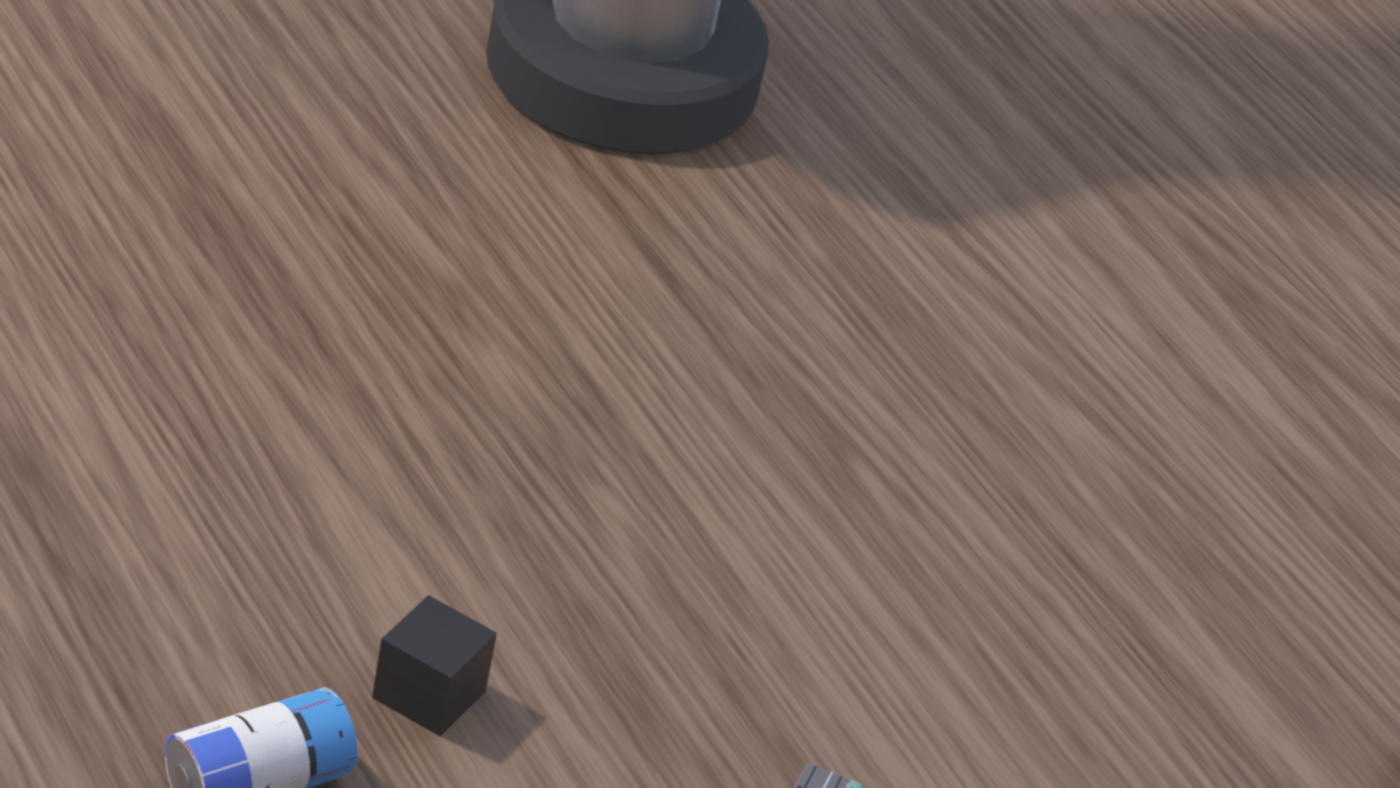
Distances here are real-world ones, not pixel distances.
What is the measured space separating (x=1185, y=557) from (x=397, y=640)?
0.356 metres

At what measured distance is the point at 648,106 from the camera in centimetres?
155.8

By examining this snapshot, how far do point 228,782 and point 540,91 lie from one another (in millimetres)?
469

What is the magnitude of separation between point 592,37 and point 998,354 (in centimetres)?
24.2

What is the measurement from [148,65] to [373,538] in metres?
0.326

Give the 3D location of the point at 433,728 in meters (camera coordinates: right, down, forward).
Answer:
(-0.099, 0.125, 1.270)

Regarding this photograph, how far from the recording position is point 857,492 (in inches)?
55.91

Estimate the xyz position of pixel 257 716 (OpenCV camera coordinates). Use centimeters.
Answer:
(-15.8, 11.5, 121.7)

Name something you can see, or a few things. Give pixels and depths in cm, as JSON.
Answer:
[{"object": "cube", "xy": [434, 665], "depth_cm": 125.4}]

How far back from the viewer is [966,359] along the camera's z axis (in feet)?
4.930

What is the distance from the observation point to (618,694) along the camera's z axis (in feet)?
4.278

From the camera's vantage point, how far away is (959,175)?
161.1 centimetres

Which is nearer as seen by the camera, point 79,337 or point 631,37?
point 79,337

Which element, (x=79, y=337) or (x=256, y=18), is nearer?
(x=79, y=337)

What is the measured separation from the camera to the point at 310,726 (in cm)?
121.9

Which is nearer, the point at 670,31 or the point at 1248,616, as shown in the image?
the point at 1248,616

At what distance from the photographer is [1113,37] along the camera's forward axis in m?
1.729

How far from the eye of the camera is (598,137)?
156.9 centimetres
